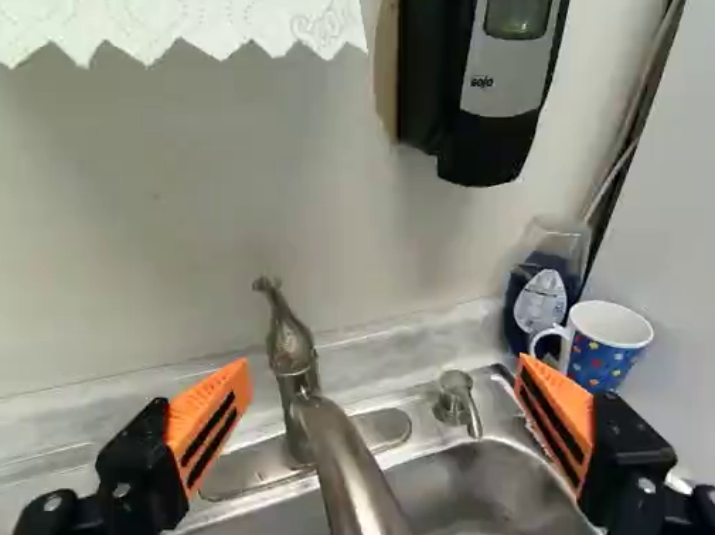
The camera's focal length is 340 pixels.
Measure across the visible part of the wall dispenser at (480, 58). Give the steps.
True span ≈ 13.1 cm
Edge pixels: (400, 56), (554, 60)
Span in the image = √((554 - 400)² + (60 - 56)²) = 154 px
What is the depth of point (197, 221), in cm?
34.2
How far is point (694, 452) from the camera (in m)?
0.376
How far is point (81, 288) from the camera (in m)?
0.338
